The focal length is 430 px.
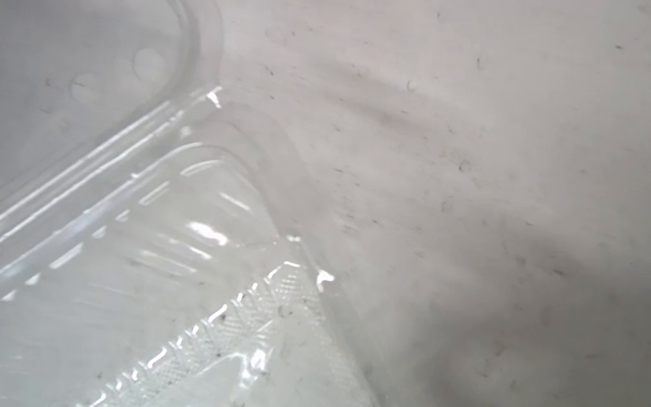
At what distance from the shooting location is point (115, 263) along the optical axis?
0.526 ft

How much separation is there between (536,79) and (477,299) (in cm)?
7.0

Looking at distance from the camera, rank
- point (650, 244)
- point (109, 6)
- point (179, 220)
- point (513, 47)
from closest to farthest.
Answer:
point (650, 244)
point (513, 47)
point (179, 220)
point (109, 6)

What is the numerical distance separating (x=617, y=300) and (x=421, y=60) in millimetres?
95

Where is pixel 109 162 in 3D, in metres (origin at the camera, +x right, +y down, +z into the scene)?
(-0.072, -0.013, 0.168)

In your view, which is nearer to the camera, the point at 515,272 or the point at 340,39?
the point at 515,272

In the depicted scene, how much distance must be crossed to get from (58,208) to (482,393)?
0.502 ft

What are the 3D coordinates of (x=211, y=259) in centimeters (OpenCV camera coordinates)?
(-3.5, 1.7, 15.2)

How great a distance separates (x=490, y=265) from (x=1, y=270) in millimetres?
165

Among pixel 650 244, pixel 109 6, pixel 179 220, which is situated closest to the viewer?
pixel 650 244

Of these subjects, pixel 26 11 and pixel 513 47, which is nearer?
pixel 513 47

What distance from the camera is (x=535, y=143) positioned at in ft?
0.42

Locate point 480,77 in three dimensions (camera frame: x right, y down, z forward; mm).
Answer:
(52, -39, 137)

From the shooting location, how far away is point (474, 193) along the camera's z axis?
0.13 meters

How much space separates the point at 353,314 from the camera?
136mm

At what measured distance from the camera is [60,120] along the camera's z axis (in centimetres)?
17.6

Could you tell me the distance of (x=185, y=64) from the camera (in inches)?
6.58

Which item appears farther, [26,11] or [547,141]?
[26,11]

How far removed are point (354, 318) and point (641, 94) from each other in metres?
0.11

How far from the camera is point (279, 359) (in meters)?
0.14

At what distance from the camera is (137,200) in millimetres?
162

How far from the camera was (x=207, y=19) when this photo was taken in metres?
0.17
